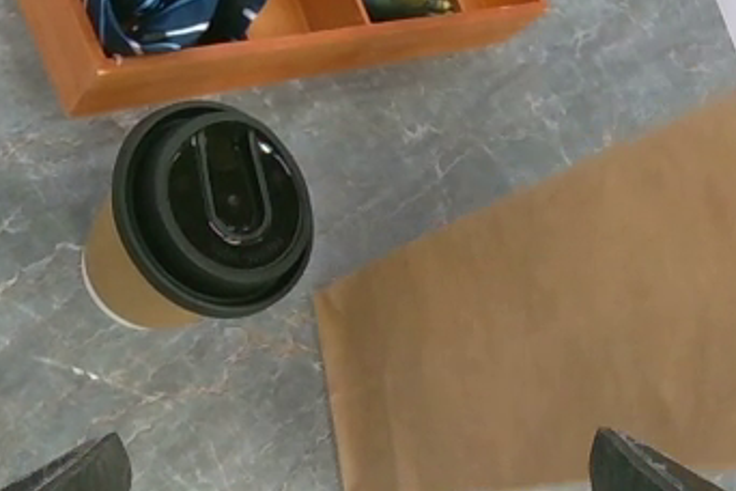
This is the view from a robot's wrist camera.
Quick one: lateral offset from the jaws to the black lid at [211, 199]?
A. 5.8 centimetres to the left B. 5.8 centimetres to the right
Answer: A. 5.8 centimetres to the left
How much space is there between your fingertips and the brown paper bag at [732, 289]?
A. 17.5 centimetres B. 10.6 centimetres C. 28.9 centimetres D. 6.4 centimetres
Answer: A. 17.5 centimetres
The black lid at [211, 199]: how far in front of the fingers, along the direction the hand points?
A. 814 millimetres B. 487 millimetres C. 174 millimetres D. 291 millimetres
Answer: C. 174 millimetres
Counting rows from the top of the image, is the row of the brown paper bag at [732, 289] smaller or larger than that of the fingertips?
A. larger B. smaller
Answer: B. smaller
